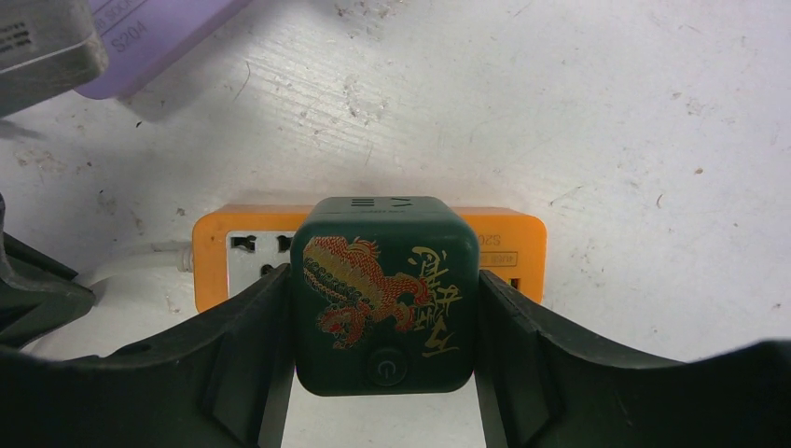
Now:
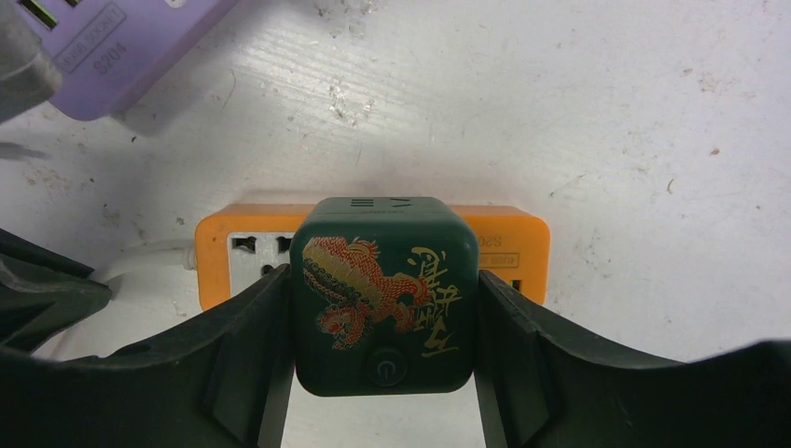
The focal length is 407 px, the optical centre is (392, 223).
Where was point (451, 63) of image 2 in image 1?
[462, 71]
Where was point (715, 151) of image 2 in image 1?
[699, 171]
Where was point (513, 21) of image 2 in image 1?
[522, 36]
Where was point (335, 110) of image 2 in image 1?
[348, 109]
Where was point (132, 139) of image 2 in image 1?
[137, 124]
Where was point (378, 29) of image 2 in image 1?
[394, 33]
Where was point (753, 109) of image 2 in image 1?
[732, 134]
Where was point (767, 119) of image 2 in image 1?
[744, 144]
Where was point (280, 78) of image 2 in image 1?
[295, 74]
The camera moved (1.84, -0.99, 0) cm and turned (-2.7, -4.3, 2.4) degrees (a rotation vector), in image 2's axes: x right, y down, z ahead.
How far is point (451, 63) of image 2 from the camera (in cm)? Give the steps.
Match in image 1: (462, 71)
Lens distortion: small
With the camera's turn undone = (462, 71) rotated by (2.7, 4.3, -2.4) degrees = (488, 43)
Parallax in x = 488 - 451 = 37 px
Pixels from centre = 488 - 392 = 96 px
Depth = (focal length × move right - pixels from centre × move ahead) / parallax = (407 × 1.84 - 96 × 0) / 37 = (748.88 - 0) / 37 = 748.88 / 37 = 20.2 cm
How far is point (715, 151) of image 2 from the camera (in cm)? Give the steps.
Match in image 1: (699, 171)
Lens distortion: small
With the camera's turn undone = (699, 171) rotated by (2.7, 4.3, -2.4) degrees = (750, 133)
Parallax in x = 750 - 715 = 35 px
Pixels from centre = 750 - 392 = 358 px
Depth = (focal length × move right - pixels from centre × move ahead) / parallax = (407 × 1.84 - 358 × 0) / 35 = (748.88 - 0) / 35 = 748.88 / 35 = 21.4 cm
